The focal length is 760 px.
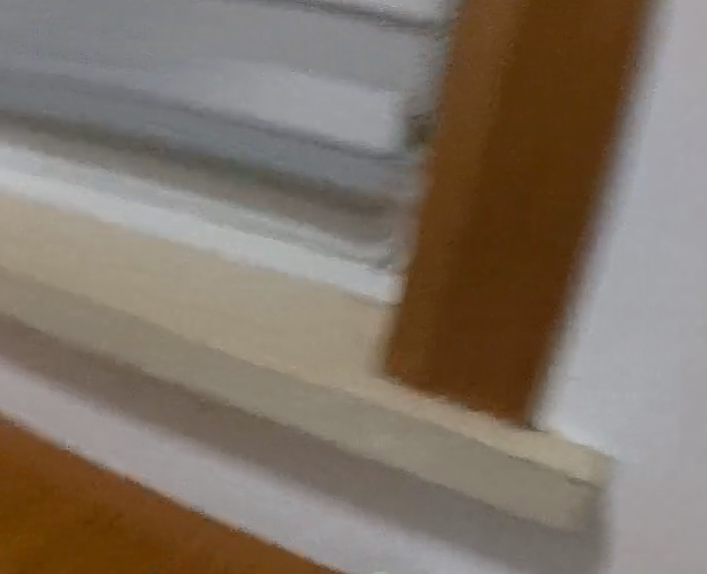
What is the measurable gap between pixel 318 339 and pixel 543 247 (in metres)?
0.12

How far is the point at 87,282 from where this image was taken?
1.245 ft

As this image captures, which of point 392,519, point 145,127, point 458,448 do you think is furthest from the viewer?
point 145,127

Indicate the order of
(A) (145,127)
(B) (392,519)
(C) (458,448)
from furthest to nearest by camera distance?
1. (A) (145,127)
2. (B) (392,519)
3. (C) (458,448)

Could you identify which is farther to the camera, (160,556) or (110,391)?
(110,391)

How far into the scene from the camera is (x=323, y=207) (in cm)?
46.1

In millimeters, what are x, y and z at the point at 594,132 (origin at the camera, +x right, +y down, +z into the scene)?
(102, -67, 308)

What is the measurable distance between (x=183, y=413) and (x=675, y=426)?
25.5 centimetres

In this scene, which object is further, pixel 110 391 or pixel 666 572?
pixel 110 391

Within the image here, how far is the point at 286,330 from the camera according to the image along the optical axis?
37.6 cm

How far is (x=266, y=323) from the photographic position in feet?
1.24

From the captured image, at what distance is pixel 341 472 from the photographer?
1.248 feet

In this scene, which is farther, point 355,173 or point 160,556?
point 355,173

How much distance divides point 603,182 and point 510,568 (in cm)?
19.3

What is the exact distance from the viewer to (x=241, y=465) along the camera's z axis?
398 mm

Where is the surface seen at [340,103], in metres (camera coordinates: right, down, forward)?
(-0.006, -0.106, 0.429)

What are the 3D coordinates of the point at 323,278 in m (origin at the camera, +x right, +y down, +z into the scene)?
(-0.018, -0.005, 0.467)

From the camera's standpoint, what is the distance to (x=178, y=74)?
456 millimetres

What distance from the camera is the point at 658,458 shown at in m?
0.33

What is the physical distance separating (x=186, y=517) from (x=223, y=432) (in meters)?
0.05

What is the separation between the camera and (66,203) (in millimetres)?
513

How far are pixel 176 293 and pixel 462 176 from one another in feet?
0.53

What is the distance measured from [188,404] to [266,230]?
0.420ft
